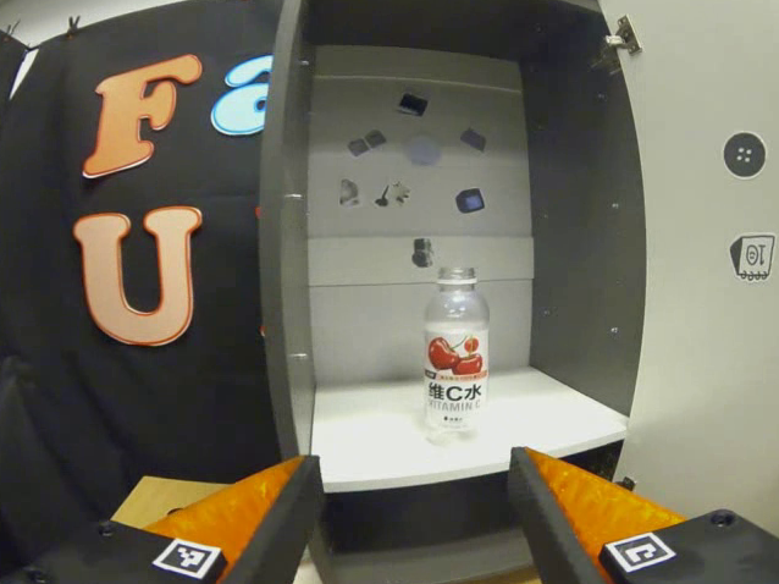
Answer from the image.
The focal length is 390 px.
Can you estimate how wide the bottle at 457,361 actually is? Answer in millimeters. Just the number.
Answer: 64
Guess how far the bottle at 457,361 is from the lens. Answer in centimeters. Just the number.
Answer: 37.0
